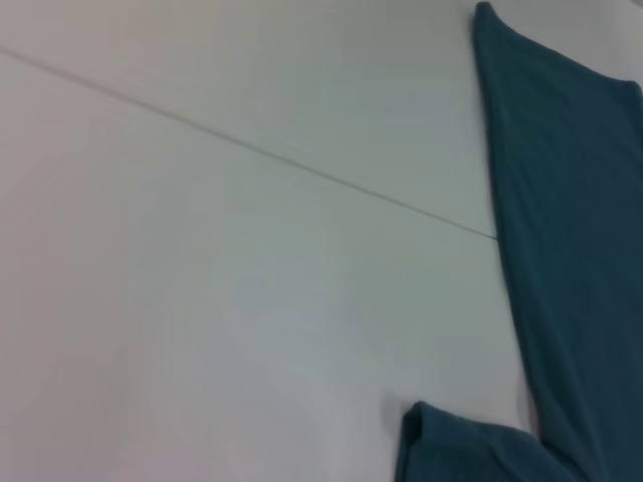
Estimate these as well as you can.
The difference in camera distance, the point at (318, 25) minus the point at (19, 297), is 21.9 centimetres.
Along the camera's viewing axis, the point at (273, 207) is 31.5 centimetres out.
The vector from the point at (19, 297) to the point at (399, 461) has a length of 16.2 centimetres.
